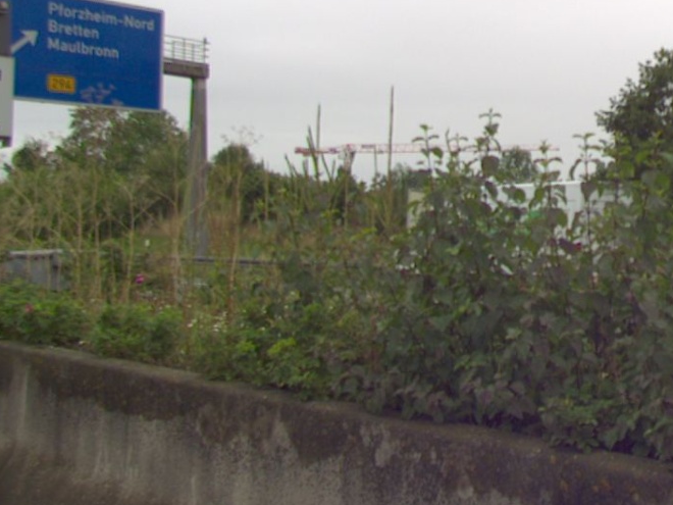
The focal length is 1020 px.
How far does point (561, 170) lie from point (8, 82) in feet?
23.4

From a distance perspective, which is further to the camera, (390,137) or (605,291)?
(390,137)

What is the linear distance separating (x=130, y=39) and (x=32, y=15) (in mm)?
3882

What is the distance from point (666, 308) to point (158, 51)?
43237 millimetres

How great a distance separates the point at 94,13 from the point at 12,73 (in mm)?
35238

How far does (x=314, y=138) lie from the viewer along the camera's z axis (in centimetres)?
491

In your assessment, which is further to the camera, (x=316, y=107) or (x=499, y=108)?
(x=316, y=107)

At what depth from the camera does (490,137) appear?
3.67 meters

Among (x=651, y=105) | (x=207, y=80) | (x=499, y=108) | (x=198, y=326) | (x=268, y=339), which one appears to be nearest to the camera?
(x=499, y=108)

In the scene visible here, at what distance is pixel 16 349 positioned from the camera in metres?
5.62

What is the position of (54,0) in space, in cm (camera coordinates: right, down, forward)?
(-1064, -960, 4228)

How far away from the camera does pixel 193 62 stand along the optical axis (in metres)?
47.3

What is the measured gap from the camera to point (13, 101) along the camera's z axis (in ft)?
31.3

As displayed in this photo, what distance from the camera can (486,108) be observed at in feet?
12.1

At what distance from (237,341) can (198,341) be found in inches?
8.0

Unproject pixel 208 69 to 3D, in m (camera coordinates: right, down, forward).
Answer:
(-5.42, -7.88, 46.70)

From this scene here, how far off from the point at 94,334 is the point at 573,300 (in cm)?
305

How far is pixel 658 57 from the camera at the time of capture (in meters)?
41.9

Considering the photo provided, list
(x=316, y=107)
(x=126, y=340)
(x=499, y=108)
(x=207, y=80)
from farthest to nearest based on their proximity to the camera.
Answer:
(x=207, y=80) > (x=126, y=340) > (x=316, y=107) > (x=499, y=108)

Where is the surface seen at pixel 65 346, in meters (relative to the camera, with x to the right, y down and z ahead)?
(-1.44, 0.49, 6.11)

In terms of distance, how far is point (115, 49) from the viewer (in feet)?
144

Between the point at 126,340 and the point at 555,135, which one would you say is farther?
the point at 126,340

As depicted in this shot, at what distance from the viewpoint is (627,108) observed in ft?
138
